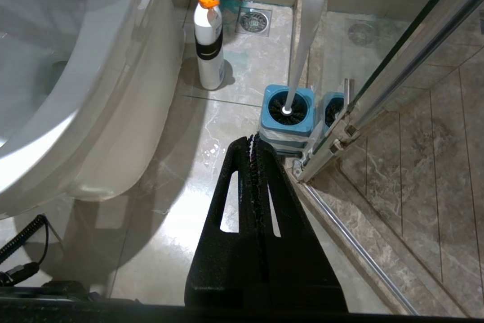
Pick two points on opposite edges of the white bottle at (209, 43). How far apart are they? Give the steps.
Real size ≈ 5.6 cm
Opposite edges: (196, 44), (221, 43)
Size in the image = √((221 − 196)² + (44 − 43)²) = 25 px
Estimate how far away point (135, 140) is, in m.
0.602
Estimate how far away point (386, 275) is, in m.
0.573
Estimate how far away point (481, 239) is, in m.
0.604
